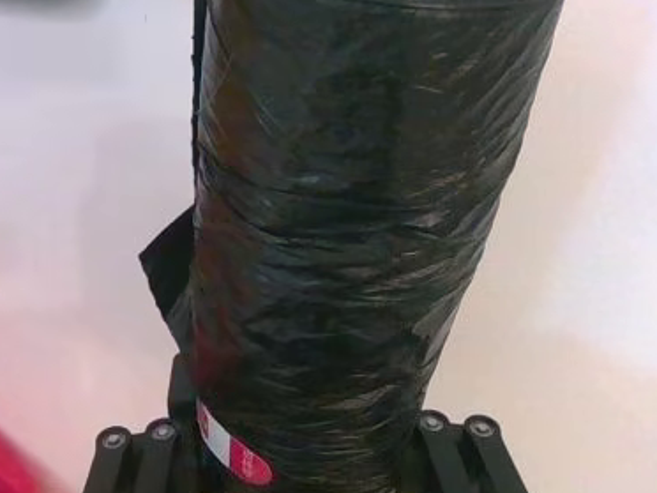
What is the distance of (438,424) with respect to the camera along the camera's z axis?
5.92 inches

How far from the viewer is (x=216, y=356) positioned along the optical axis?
0.392 feet

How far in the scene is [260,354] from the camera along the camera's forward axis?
0.113 metres

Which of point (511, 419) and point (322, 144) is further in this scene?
point (511, 419)

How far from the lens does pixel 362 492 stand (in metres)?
0.138

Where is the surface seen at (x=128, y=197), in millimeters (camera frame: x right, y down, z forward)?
(-76, -19, 257)

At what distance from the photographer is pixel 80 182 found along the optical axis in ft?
0.859

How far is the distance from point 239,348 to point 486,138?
52mm

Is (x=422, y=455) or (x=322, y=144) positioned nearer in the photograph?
(x=322, y=144)

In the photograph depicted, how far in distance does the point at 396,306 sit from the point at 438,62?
0.128ft

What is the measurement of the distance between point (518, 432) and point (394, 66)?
7.45 inches

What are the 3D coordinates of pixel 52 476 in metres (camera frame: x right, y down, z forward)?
(-0.133, 0.111, 0.326)

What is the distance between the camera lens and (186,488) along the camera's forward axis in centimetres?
13.8

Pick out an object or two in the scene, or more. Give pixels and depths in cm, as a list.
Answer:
- garbage bag (348, 188): 9.1 cm

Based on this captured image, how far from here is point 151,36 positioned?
223 millimetres

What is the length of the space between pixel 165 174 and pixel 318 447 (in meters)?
0.146

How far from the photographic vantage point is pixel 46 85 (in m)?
0.247

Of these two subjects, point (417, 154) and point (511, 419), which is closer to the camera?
point (417, 154)
